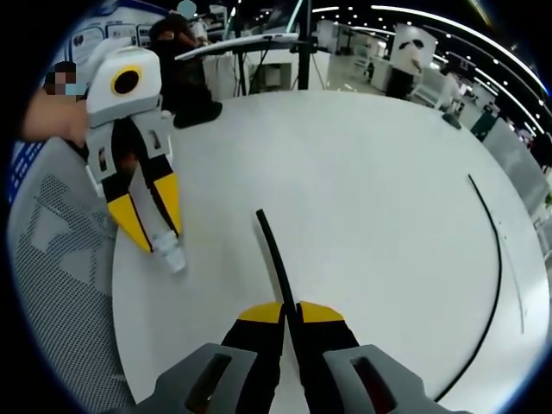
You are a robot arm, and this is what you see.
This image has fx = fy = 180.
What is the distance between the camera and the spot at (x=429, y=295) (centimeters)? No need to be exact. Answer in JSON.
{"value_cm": 12}

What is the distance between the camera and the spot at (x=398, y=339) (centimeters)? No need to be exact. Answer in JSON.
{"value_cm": 10}

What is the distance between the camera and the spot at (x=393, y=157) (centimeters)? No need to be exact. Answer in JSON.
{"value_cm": 23}

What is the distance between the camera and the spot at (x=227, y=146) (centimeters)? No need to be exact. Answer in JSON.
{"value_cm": 23}

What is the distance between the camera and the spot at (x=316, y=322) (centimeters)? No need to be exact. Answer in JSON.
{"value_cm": 8}

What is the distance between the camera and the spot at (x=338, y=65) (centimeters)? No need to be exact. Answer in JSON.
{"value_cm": 342}

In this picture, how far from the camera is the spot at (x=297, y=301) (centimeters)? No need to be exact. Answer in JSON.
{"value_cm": 13}

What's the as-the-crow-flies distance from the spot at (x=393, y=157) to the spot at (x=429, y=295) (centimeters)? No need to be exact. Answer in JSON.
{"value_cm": 20}

